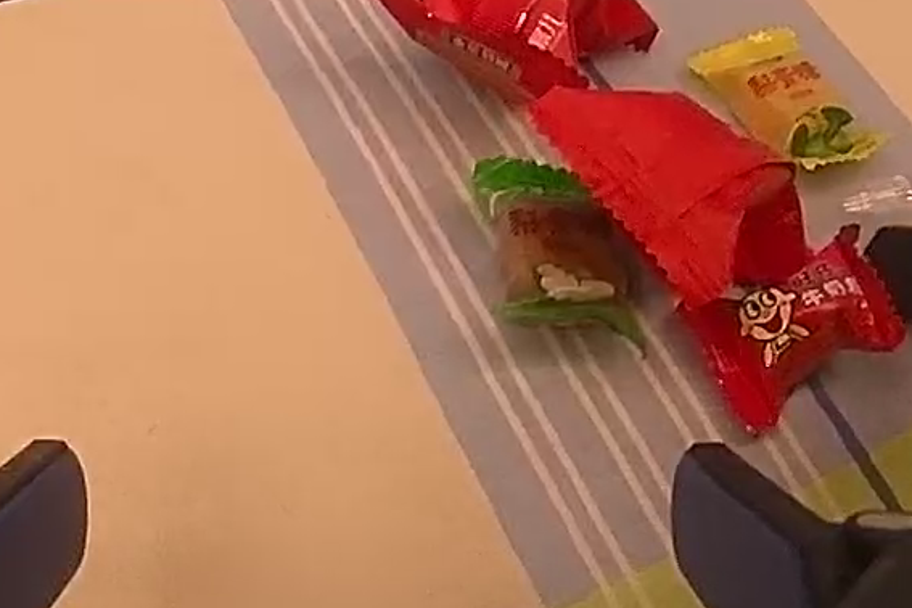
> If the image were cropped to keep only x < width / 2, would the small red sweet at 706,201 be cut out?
Yes
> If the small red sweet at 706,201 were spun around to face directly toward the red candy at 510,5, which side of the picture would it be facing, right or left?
Left
